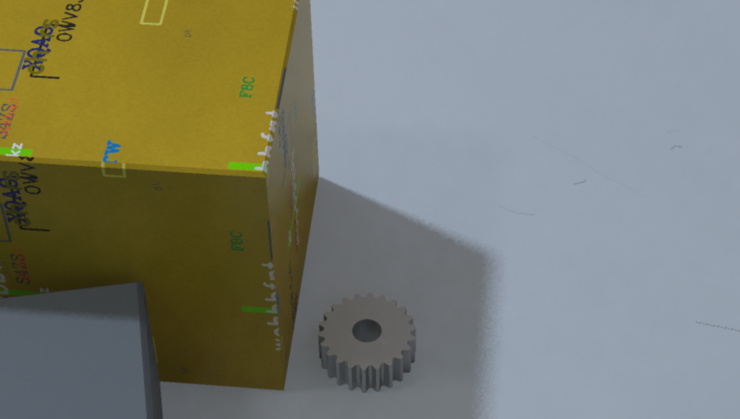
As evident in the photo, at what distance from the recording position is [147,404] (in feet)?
1.20

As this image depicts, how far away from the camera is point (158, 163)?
361 mm

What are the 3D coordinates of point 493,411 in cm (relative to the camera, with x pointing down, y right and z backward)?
(4.7, 2.8, -40.9)

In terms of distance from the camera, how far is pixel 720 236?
444 mm

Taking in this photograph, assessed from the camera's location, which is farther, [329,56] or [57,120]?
[329,56]

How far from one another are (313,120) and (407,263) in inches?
1.66

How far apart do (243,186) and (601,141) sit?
136 millimetres

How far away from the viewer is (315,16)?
500 mm

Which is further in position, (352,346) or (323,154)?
(323,154)

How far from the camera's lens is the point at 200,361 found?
0.41 meters

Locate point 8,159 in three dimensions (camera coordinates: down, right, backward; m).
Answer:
(-0.010, -0.074, -0.363)

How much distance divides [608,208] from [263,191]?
12.1 cm

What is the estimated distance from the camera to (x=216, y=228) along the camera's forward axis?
372mm

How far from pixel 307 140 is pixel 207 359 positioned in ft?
0.19

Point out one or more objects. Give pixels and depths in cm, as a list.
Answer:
- gear (366, 342): 41.2 cm

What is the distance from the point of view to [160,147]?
0.36 metres

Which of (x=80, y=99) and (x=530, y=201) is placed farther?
(x=530, y=201)

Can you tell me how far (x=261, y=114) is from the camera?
37.0cm
